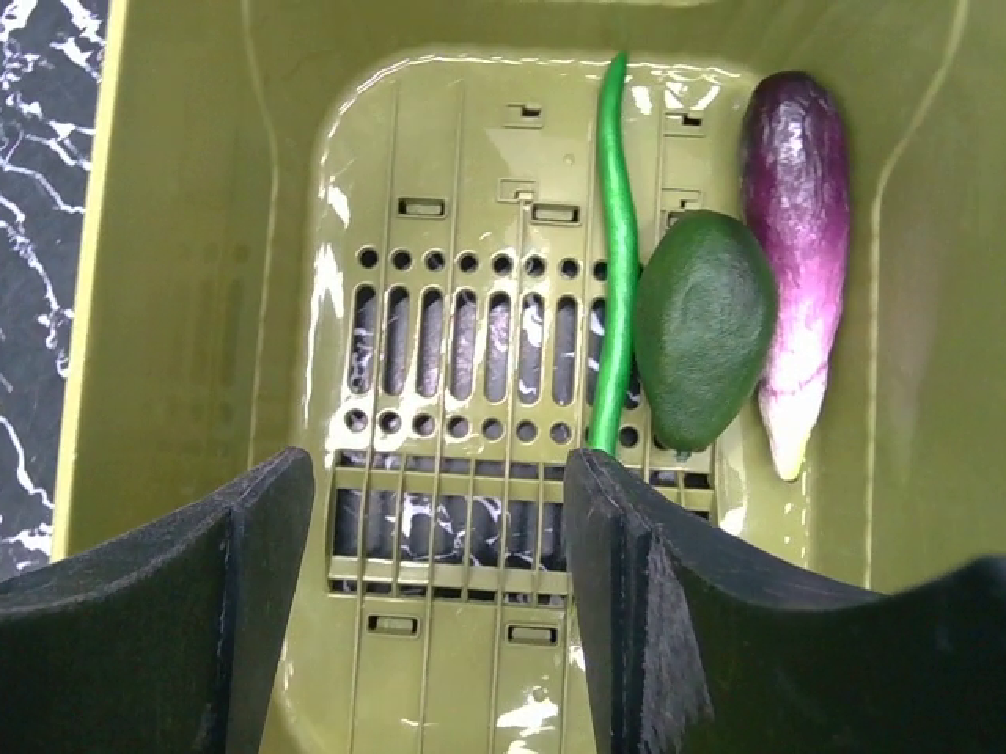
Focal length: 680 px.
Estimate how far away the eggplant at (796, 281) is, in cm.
28.1
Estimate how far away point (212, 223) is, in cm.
24.1
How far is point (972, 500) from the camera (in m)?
0.223
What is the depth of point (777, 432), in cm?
28.4
